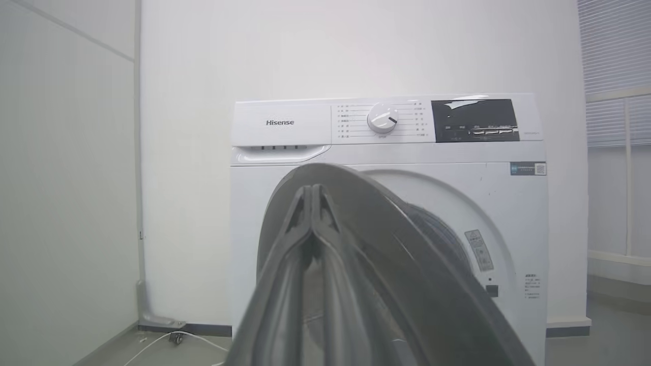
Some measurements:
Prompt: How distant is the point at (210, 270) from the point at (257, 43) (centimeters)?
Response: 103.9 centimeters

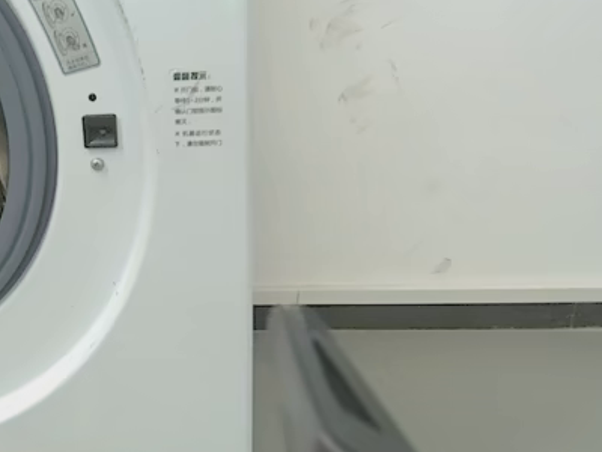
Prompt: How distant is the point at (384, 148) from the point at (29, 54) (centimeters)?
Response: 71.5 centimeters

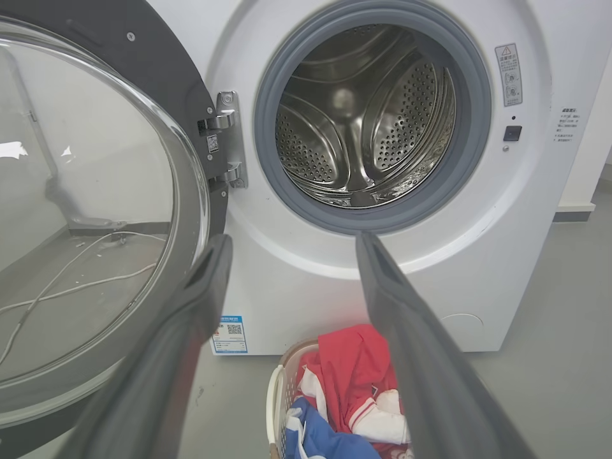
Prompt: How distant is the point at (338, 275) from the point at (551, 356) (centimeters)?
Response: 53.7 centimeters

